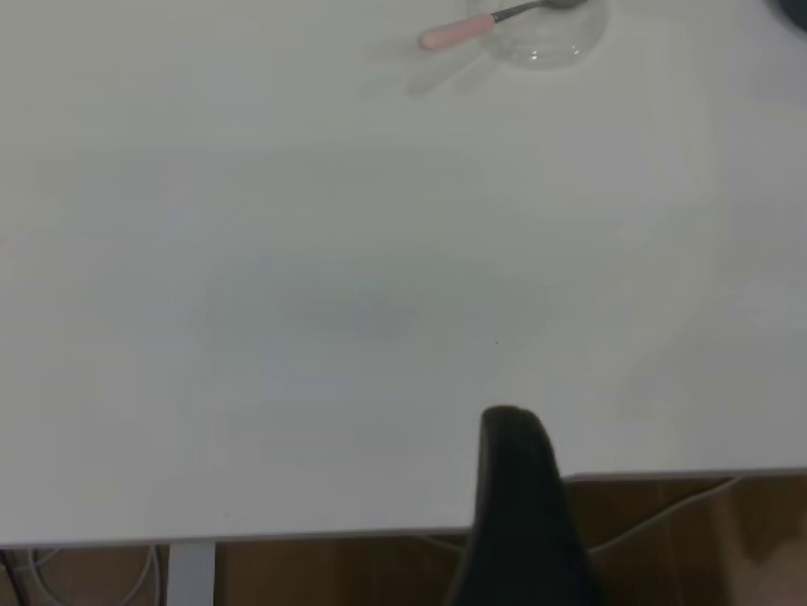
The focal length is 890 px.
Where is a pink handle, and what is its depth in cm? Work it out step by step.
Position in the image: (456, 32)
Edges: (419, 44), (494, 21)
Apparent span = sqrt((494 - 419)^2 + (44 - 21)^2) = 78 px
True span: about 5.1 cm
Distance from the camera = focal length * true span / apparent span = 890 * 5.1 / 78 = 58.2 cm
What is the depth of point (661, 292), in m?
0.503
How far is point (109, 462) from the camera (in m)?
0.461
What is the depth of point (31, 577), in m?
1.159
